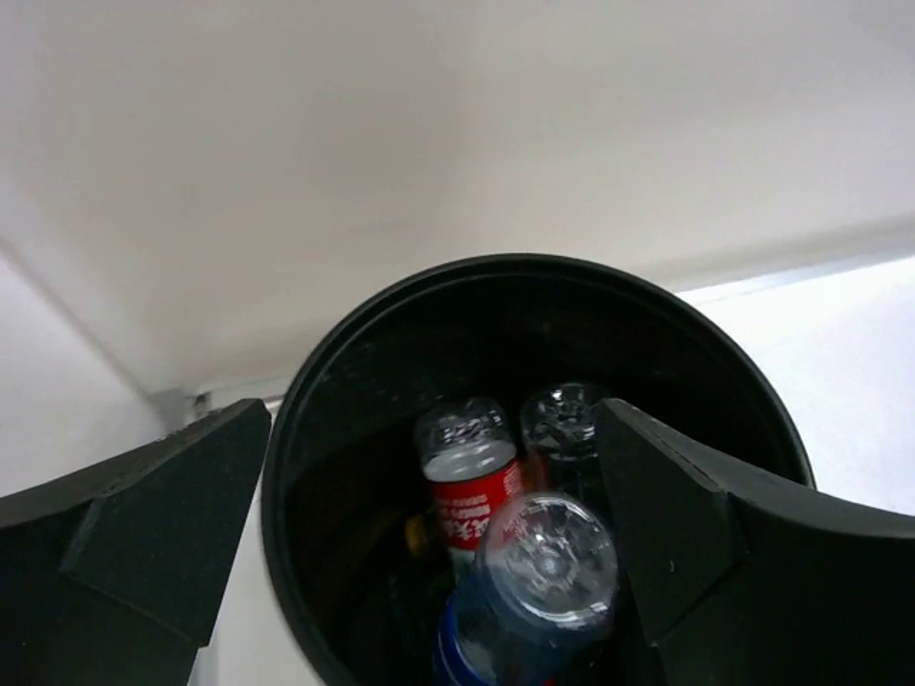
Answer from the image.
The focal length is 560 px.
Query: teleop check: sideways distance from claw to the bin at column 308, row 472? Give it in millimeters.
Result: 70 left
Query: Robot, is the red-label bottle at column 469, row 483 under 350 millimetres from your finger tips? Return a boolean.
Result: True
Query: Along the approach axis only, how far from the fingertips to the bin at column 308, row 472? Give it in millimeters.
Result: 47
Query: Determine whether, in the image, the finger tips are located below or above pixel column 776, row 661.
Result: Above
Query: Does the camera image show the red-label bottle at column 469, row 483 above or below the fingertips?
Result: Below
